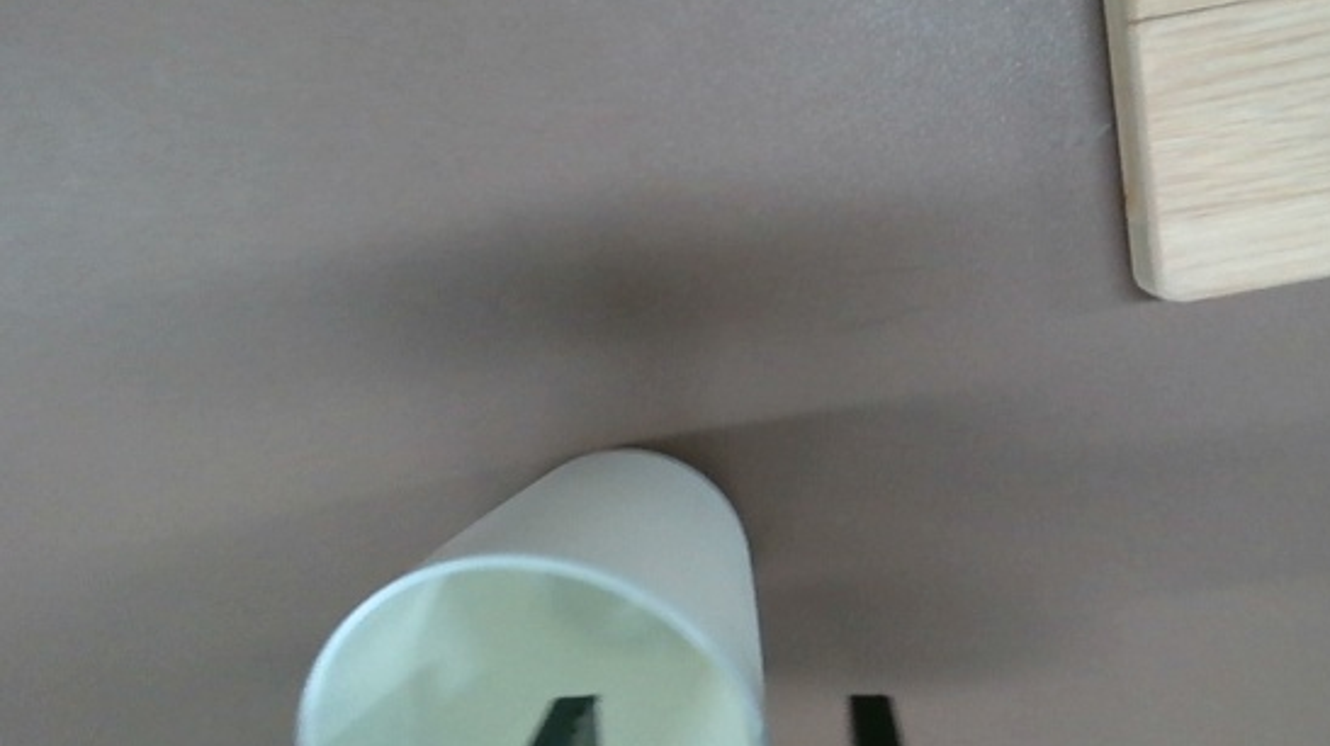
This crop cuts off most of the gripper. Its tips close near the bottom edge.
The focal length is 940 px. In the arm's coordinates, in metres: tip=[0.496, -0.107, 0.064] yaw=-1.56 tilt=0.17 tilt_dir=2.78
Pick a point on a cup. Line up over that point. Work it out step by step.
Cup: pixel (638, 521)
Where the gripper would land: (751, 574)
Error right in the picture ≈ -0.016 m
Error up in the picture ≈ 0.035 m
Picture right, in the arm's axes = (cos(yaw), sin(yaw)) = (cos(-1.56), sin(-1.56)) = (0.011, -1.000)
Picture up, in the arm's axes = (-sin(yaw), cos(yaw)) = (1.000, 0.011)
Move = error right × picture right + error up × picture up = -0.016 × (0.011, -1.000) + 0.035 × (1.000, 0.011) = (0.035, 0.016) m
New position = tip + move = (0.496, -0.107) + (0.035, 0.016) = (0.531, -0.091) m
Length of the move = √(0.035² + 0.016²) = 0.038 m
Lined up before the move (within 0.02 m)? 0.038 ≥ 0.02, so no
